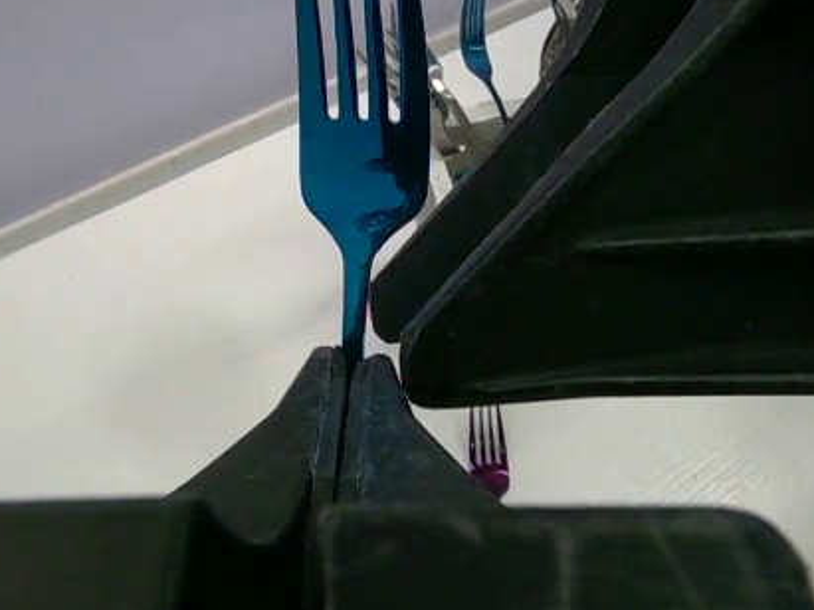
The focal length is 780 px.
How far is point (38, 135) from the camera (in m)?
0.603
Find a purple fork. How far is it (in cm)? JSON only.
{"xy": [488, 448], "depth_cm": 48.1}
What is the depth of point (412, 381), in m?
0.124
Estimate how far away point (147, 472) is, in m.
0.485
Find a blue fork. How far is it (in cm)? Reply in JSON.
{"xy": [365, 165], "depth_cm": 13.8}
